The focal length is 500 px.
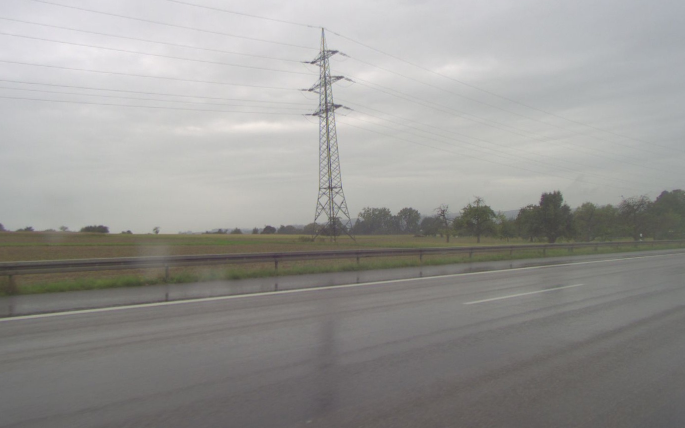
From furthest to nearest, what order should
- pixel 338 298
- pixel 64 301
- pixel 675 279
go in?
pixel 675 279 > pixel 64 301 > pixel 338 298

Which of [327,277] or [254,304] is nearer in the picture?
[254,304]

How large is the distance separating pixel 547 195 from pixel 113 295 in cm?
7027

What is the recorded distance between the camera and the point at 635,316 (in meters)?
8.68

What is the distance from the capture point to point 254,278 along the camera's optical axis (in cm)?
1453

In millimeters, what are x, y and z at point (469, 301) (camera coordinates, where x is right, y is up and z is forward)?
(2551, -1705, 10289)

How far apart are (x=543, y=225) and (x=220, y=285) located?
67.0 m

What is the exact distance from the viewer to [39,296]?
1048 centimetres

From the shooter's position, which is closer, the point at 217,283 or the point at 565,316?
the point at 565,316

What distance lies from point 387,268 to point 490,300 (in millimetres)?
8717

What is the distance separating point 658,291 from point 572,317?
532 cm

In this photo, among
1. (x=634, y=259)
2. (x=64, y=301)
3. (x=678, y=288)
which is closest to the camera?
(x=64, y=301)

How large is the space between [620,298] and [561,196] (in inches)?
2559

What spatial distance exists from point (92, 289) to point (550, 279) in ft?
41.4

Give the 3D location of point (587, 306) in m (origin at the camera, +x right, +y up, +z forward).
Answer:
(4.60, -1.69, 9.77)

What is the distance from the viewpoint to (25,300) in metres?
9.76

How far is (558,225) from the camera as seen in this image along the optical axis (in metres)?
71.5

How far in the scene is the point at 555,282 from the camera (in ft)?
46.8

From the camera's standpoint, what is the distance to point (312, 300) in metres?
10.2

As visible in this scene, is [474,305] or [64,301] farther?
[64,301]

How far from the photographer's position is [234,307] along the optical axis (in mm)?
9195

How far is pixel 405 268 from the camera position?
18.5 metres

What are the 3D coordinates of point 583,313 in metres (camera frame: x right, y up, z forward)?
(4.18, -1.68, 9.01)
